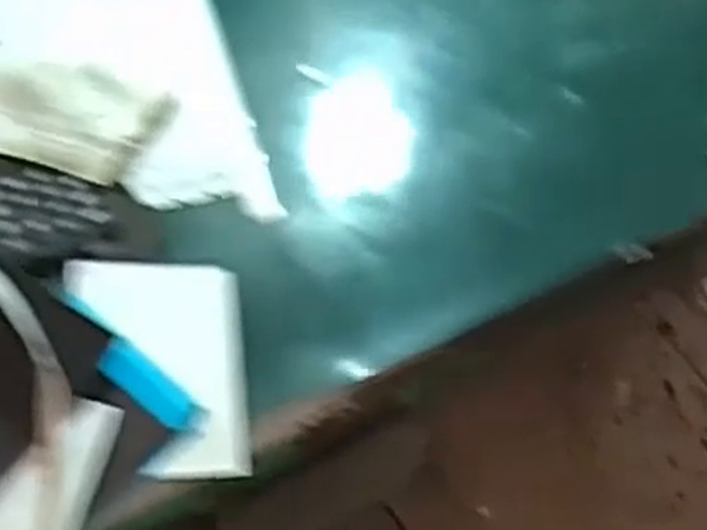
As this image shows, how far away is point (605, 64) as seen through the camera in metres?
0.54

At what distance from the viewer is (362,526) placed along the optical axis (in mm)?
1389

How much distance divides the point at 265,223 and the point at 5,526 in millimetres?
161

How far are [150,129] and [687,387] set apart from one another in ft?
4.02

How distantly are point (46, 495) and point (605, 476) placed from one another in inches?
47.03

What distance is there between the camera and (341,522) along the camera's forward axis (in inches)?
54.92

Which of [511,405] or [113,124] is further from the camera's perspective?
[511,405]

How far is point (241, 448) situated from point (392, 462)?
1.03 m

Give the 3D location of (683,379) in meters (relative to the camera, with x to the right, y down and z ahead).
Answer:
(0.446, 0.154, 1.555)

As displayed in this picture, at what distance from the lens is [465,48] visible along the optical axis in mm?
547

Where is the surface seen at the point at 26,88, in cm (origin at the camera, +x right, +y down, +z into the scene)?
(-14.3, -7.7, 47.1)

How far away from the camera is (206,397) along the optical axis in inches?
16.02

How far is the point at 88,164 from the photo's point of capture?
45.5cm

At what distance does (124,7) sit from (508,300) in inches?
8.99

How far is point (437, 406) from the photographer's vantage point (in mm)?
1442

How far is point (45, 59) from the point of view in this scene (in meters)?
0.48

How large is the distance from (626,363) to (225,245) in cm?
119.4

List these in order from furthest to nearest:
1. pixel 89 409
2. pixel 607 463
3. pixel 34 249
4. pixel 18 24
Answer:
pixel 607 463
pixel 18 24
pixel 34 249
pixel 89 409

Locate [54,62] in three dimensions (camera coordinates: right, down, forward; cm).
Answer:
(-13.3, -9.0, 48.1)

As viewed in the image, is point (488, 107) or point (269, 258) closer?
point (269, 258)

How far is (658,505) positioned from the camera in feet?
4.75

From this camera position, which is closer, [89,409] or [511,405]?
[89,409]

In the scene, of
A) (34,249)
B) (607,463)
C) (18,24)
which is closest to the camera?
(34,249)
